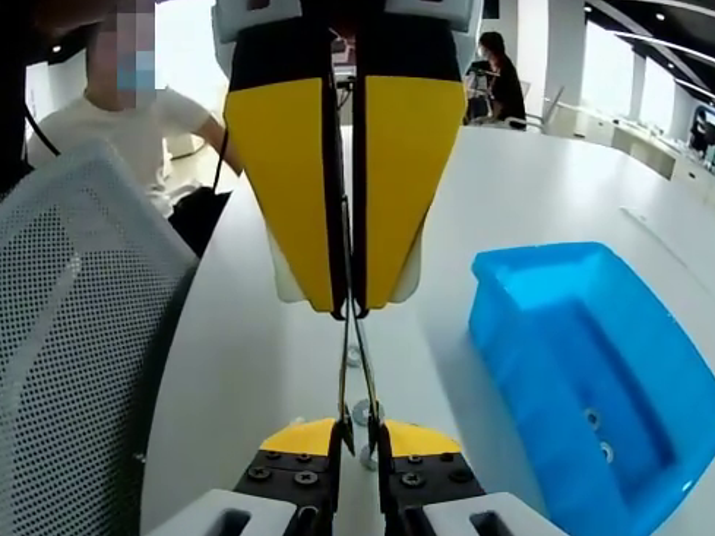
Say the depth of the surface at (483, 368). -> Approx. 16.3cm
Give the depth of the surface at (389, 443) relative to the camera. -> Approx. 8.4cm
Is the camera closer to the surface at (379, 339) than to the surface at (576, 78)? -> Yes
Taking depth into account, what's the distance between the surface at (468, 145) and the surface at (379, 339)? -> Approx. 50.0cm
